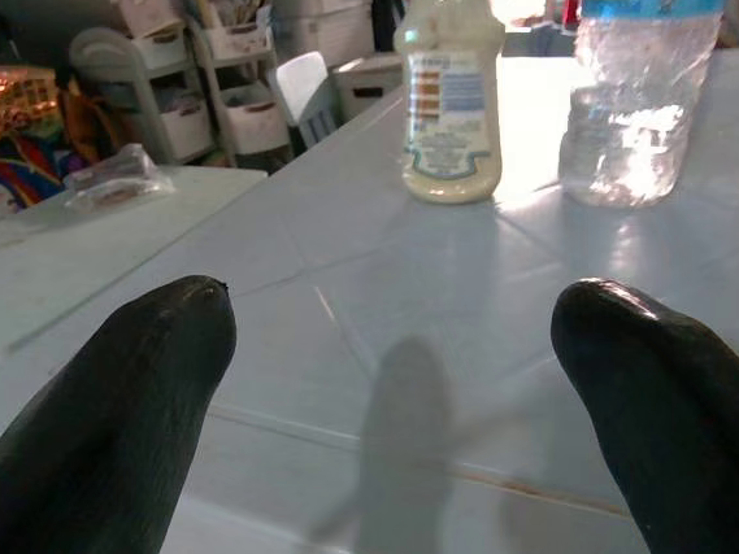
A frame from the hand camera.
Check whether the distance from the camera to the spot at pixel (1, 138) is below 60 cm. Answer in JSON.
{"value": false}
Which object lies further away from the lens, the spot at pixel (135, 206) or the spot at pixel (418, 331)? Answer in JSON.
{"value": "spot at pixel (135, 206)"}
depth from camera for the spot at pixel (457, 110)
(in centimetres) Answer in JSON.
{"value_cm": 28.1}
